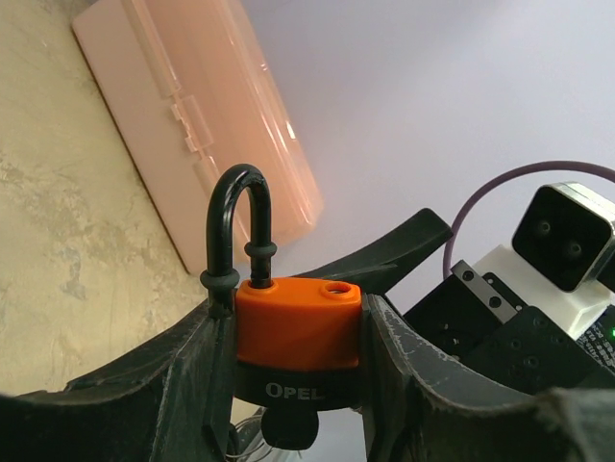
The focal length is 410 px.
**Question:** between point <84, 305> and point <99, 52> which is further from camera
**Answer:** point <99, 52>

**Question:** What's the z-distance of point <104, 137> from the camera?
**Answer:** 564 mm

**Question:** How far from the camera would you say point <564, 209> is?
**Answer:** 192 mm

